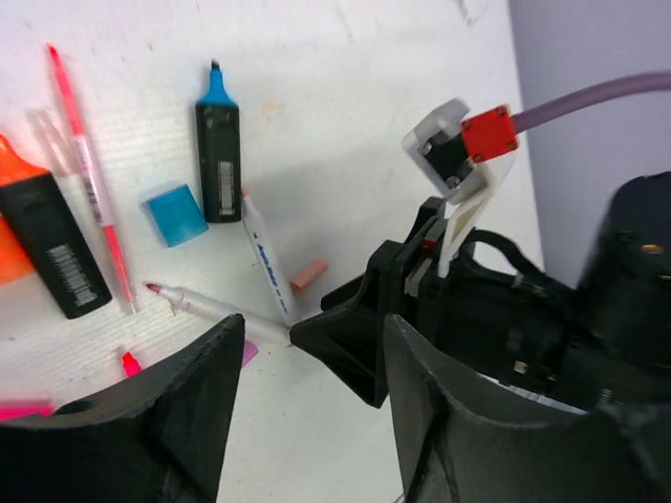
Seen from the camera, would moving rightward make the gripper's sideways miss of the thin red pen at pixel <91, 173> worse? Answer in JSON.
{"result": "yes"}
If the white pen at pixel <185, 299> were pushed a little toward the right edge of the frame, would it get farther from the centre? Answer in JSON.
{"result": "no"}
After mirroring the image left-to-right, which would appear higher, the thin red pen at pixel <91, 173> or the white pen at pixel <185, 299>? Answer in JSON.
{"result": "the thin red pen"}
